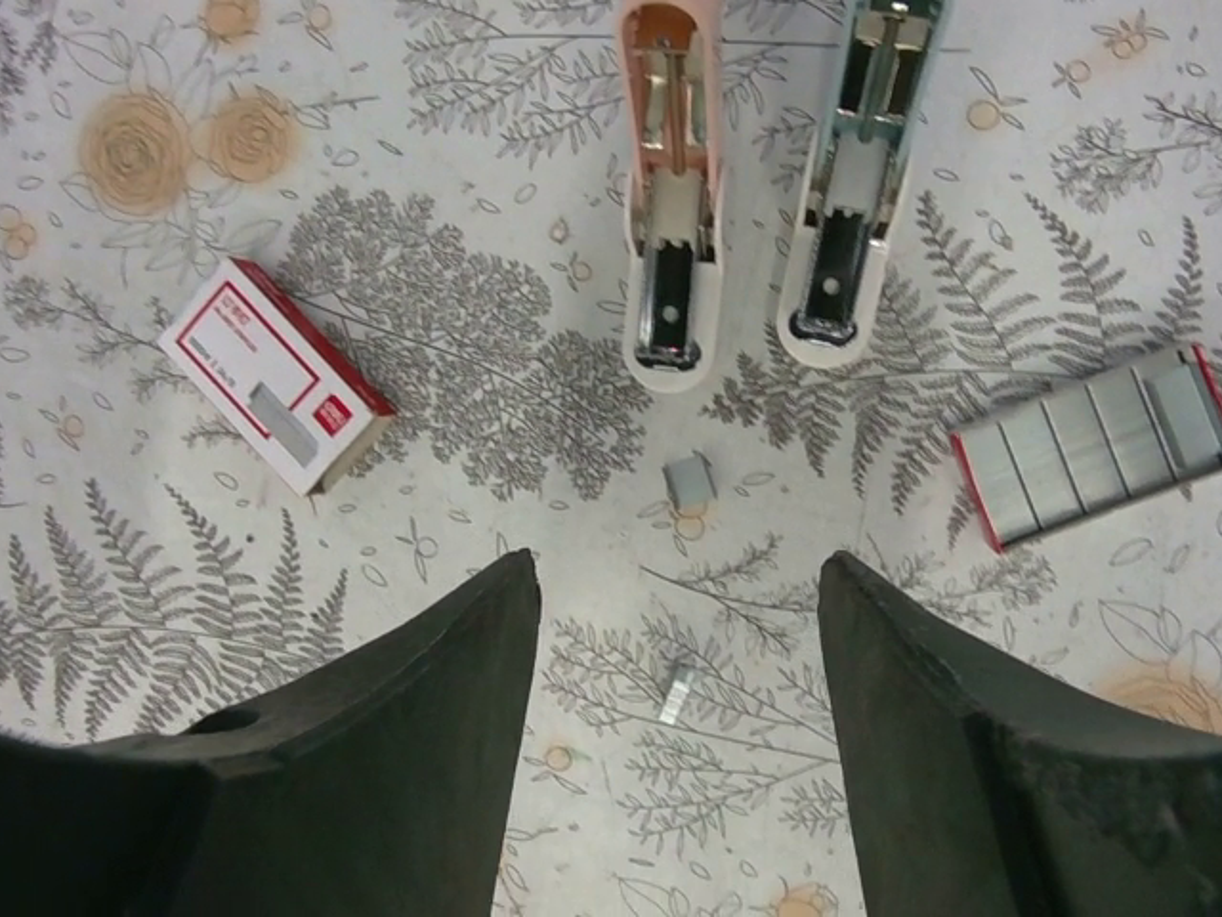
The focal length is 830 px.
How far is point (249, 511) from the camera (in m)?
0.272
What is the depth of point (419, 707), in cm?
8.5
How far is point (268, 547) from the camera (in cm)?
27.2
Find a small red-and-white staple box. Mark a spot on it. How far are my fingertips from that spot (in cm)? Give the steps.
Where the fingertips would meet: pixel (675, 569), depth ≈ 14.9 cm
Small red-and-white staple box: pixel (258, 358), depth ≈ 25.0 cm
Ahead = object depth - fingertip depth = 25.0 - 14.9 = 10.1 cm
Right of the fingertips ≈ -12.7 cm
Down from the fingertips ≈ -5.2 cm
Distance = √(ahead² + right² + down²) = √(10.1² + (-12.7)² + (-5.2)²) = 17.0 cm
